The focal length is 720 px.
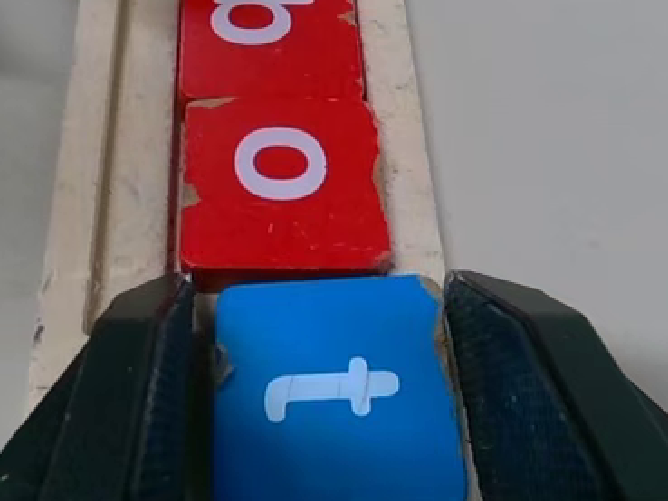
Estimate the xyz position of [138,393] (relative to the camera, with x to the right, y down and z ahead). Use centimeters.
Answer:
(-2.0, 1.5, 7.2)

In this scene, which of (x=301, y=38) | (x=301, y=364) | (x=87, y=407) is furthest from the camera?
(x=301, y=38)

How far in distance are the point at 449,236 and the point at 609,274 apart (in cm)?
2.5

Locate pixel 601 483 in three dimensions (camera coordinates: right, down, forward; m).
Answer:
(0.024, 0.021, 0.068)

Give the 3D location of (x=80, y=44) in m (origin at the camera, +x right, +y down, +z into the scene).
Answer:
(-0.046, -0.037, 0.123)

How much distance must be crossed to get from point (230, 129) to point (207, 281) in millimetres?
25

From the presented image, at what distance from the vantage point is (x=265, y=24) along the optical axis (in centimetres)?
12.2

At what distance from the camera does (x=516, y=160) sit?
0.411 feet

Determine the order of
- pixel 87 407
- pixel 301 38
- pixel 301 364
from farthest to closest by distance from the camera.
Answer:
pixel 301 38
pixel 301 364
pixel 87 407

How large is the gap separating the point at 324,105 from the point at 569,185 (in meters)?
0.044

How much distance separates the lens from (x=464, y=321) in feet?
0.333

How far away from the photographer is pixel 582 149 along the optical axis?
0.128 meters

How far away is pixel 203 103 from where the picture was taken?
4.42 inches

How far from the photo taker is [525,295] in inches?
3.76

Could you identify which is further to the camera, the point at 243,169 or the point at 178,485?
the point at 243,169

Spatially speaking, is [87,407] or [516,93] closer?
[87,407]

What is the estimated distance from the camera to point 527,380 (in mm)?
83

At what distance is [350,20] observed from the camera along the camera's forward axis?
0.411 ft

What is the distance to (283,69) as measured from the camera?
11.8 cm

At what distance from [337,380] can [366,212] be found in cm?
2.7

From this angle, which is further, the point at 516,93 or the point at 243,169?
the point at 516,93

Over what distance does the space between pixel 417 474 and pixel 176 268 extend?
0.045m

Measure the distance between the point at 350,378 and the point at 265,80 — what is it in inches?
2.06
